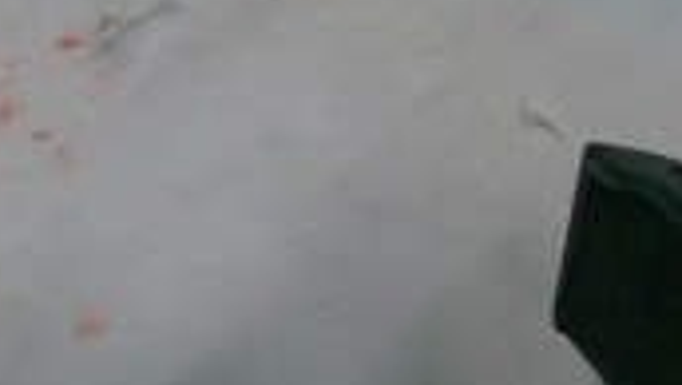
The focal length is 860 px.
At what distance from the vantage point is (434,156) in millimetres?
136

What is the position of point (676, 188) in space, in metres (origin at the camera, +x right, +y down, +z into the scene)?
(0.032, 0.000, 0.091)

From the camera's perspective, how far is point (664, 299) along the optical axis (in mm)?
89

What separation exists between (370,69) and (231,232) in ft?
0.123

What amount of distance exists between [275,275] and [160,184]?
2.5 cm

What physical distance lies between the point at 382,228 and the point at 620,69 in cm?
4.7

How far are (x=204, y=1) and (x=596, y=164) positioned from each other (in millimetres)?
84

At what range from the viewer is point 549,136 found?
138 millimetres

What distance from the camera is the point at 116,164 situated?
0.138 m

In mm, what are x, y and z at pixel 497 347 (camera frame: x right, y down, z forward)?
(20, 21, 119)

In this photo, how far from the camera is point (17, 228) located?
0.131 meters

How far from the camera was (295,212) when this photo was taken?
13.2cm

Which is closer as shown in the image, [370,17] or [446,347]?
[446,347]

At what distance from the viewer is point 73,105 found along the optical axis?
14.5 centimetres

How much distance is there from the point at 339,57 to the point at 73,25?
5.0 cm

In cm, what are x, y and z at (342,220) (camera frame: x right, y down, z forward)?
(0.0, 0.4, 13.1)

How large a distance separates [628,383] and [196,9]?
9.9 centimetres

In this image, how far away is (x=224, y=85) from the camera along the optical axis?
0.146 metres

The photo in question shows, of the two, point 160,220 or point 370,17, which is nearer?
point 160,220

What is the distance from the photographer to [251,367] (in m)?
0.118
